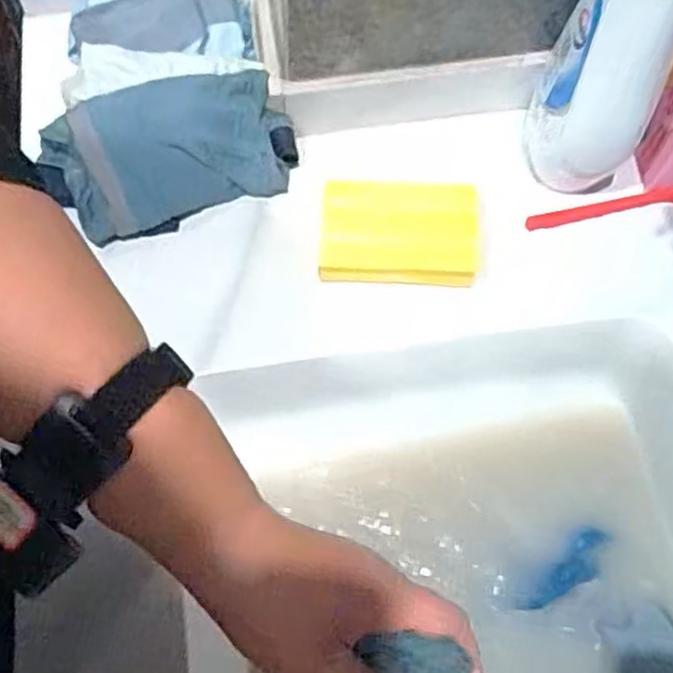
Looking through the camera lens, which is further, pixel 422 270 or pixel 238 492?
pixel 422 270

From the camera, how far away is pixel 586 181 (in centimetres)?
55.7

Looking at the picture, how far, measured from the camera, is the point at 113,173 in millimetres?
517

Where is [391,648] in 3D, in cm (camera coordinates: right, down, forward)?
(2.2, 13.1, 31.5)

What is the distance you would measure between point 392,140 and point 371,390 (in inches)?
8.02

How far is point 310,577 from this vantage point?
1.036ft

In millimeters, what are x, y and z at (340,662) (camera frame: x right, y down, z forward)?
(1, 137, 314)

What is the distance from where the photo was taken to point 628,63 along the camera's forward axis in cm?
48.9

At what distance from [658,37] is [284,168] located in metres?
0.252

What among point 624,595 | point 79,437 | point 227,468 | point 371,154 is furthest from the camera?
point 371,154

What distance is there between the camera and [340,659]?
314 millimetres

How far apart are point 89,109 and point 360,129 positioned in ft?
0.667

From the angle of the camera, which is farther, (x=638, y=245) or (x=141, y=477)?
(x=638, y=245)

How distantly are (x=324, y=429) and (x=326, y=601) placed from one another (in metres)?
0.233

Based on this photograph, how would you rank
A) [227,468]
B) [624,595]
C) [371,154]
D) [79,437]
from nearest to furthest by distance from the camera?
[79,437] < [227,468] < [624,595] < [371,154]

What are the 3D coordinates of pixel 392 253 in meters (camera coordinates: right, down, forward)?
(0.036, -0.056, 0.517)

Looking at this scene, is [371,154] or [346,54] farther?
[371,154]

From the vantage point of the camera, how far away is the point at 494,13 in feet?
1.709

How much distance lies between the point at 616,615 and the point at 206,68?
0.469 meters

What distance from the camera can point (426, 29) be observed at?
521 mm

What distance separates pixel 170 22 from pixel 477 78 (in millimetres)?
234

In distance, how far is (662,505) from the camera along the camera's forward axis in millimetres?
517

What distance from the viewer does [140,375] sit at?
311 mm
